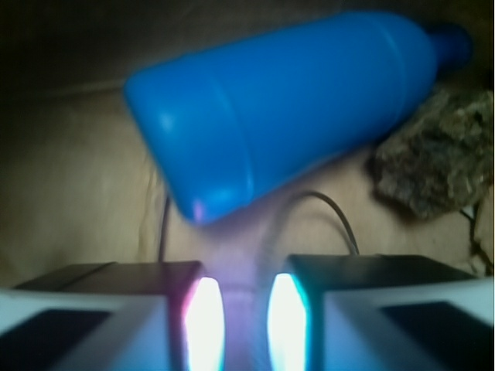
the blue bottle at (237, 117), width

around 0.029 m

